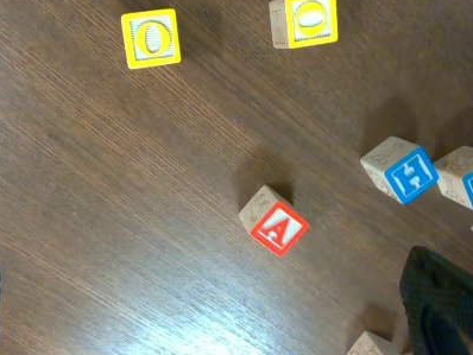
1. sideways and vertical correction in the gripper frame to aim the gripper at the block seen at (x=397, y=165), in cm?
Right: 13.7 cm / down: 5.2 cm
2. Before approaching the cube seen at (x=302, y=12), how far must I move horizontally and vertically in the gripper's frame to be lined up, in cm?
Right: 6.6 cm / up: 4.2 cm
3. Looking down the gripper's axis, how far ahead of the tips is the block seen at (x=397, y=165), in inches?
5.8 in
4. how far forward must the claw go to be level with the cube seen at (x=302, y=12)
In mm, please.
161 mm
